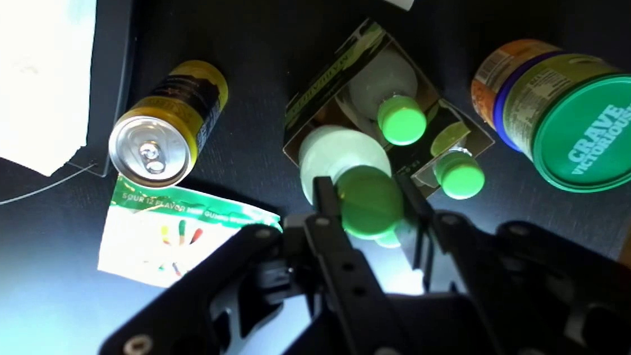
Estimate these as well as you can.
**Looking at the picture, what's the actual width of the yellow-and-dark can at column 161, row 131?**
Probably around 5.3 centimetres.

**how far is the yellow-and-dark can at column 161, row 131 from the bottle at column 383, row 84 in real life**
Looks like 15.4 centimetres.

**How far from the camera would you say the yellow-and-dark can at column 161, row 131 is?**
Depth: 26.9 centimetres.

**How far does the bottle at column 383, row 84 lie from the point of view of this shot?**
Estimated at 28.6 centimetres.

